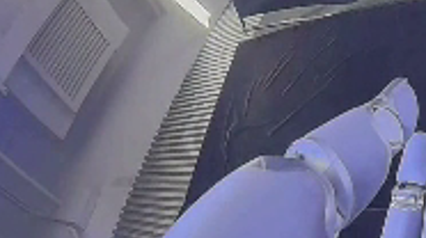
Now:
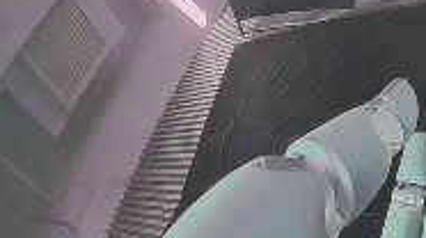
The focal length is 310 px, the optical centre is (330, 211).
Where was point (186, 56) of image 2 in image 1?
[190, 54]
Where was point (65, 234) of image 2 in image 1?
[71, 234]
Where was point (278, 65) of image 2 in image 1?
[282, 61]
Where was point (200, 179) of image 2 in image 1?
[204, 178]
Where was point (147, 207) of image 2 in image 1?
[152, 205]
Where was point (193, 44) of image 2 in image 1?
[197, 42]
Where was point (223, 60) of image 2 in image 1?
[227, 58]
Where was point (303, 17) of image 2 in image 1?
[306, 12]
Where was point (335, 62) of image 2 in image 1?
[339, 57]
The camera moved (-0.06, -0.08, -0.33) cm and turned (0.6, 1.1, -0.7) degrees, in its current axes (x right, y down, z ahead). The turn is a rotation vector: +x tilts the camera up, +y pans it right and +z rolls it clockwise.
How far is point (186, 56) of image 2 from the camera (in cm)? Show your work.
Same point in image 1: (190, 54)
Lens distortion: too large to triangulate
Depth ≈ 178.5 cm
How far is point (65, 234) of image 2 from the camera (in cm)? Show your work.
Same point in image 1: (71, 234)
Lens distortion: too large to triangulate
Depth ≈ 139.1 cm
